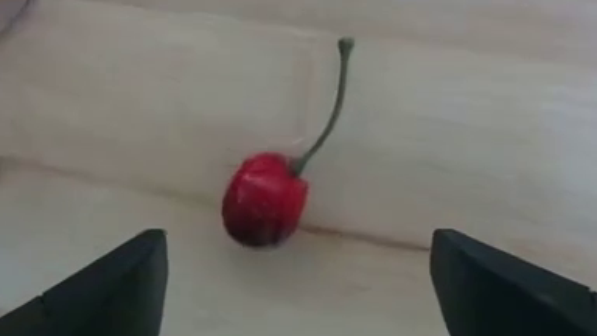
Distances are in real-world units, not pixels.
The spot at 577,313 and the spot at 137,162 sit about 4 inches from each other.
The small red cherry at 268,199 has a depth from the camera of 5 inches.
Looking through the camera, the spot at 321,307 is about 5 inches away.
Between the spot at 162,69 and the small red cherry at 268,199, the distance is 2 inches.
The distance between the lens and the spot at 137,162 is 5 inches.
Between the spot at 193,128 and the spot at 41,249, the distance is 2 inches.
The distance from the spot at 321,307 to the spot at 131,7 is 4 inches.
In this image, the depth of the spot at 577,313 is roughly 3 inches.
